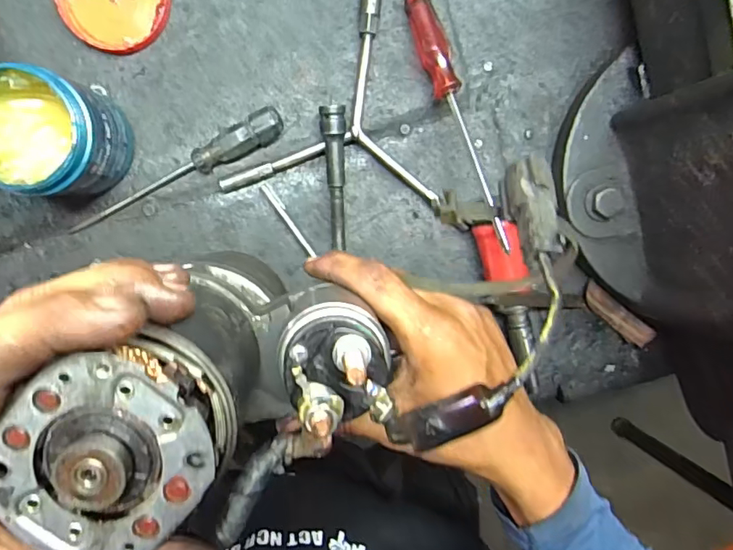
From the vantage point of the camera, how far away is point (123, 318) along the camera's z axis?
144mm

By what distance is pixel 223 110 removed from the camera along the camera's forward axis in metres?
0.468

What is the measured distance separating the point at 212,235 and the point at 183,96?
0.126m

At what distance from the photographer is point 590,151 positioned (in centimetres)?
46.5

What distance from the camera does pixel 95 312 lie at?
0.463ft

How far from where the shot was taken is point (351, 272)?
0.276 meters

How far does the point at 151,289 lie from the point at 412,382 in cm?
14.9

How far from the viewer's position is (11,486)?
15.7 centimetres

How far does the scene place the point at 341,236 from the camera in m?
0.483

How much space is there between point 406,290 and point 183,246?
0.941 feet

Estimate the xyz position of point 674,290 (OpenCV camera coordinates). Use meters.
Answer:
(0.249, 0.013, 0.439)

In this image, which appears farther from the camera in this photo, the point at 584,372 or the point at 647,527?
the point at 647,527

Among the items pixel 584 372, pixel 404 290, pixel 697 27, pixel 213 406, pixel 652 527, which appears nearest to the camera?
pixel 213 406

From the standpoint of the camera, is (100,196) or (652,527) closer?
(100,196)

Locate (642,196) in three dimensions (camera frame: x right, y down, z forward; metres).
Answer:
(0.230, -0.065, 0.453)

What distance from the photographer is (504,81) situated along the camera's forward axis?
48.7 centimetres

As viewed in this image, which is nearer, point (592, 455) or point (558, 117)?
point (558, 117)

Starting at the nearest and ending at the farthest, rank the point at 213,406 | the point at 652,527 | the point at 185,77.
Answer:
the point at 213,406, the point at 185,77, the point at 652,527

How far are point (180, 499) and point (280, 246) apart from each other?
34.0 cm

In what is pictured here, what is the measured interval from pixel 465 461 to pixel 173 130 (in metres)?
0.372

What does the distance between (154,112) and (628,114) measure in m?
0.402

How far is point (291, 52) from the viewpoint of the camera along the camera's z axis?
18.38 inches

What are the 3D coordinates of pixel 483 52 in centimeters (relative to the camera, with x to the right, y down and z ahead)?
(10.5, -19.9, 48.3)
